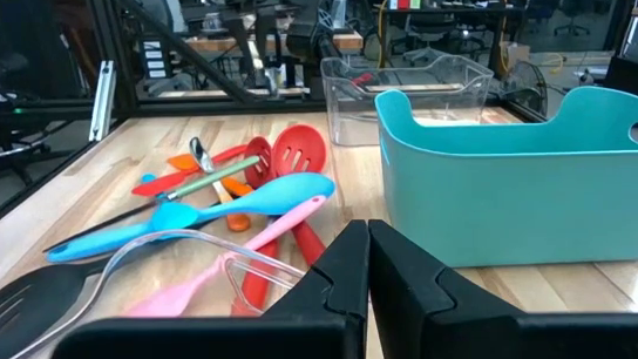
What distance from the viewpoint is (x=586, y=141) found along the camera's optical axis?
0.42 metres

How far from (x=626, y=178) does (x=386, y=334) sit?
28.5 centimetres

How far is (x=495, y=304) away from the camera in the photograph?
0.200 ft

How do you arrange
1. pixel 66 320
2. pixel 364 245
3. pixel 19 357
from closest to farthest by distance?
1. pixel 364 245
2. pixel 19 357
3. pixel 66 320

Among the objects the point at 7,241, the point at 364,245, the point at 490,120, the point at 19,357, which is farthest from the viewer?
the point at 490,120

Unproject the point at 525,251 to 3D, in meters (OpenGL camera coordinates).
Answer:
(0.177, -0.062, -0.318)

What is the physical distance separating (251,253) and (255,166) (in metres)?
0.14

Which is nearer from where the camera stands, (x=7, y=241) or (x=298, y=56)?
(x=7, y=241)

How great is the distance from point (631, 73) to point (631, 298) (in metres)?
3.63

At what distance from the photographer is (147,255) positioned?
0.37m

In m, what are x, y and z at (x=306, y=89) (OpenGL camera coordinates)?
(-0.023, 0.178, -0.761)

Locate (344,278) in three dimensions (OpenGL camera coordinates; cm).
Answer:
(0.5, -1.8, -7.1)

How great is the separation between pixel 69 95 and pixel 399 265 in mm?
884

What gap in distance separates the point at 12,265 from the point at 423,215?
0.37 metres

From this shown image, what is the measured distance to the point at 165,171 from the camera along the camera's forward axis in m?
0.53

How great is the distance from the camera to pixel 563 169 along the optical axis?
0.879 ft

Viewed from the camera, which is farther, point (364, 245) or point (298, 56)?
point (298, 56)

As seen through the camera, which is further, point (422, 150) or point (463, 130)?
point (463, 130)

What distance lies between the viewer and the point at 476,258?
32.4cm

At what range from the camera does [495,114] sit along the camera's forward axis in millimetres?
703

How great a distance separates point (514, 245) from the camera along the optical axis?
0.31 metres

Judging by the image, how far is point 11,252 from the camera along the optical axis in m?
0.38

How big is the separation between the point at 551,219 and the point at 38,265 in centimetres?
45.1
